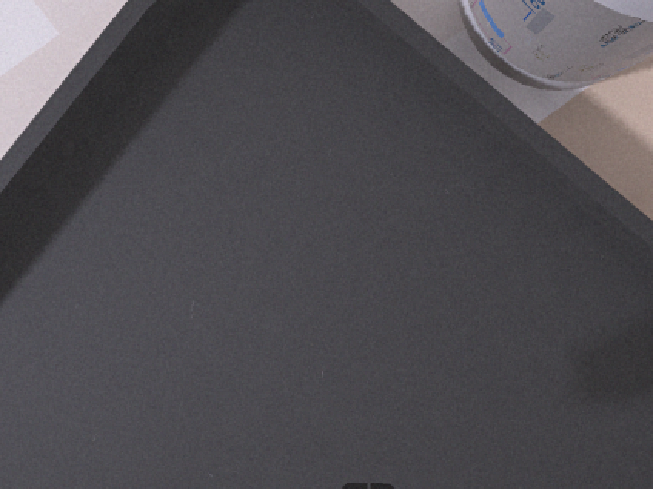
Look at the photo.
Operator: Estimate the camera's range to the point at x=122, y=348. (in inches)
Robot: About 8.4 in.
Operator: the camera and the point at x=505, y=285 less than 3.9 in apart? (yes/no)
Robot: No
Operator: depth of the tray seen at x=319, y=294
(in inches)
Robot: Its depth is about 8.2 in.
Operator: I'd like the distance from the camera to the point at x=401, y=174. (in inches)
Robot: 8.1 in or so.
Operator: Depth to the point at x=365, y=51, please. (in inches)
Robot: It's about 8.0 in away.
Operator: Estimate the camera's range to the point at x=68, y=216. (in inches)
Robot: Maybe 8.4 in.
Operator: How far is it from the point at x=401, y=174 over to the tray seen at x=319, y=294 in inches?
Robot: I get 1.7 in.
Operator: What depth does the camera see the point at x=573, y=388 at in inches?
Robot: The camera is 8.2 in from the point at x=573, y=388.
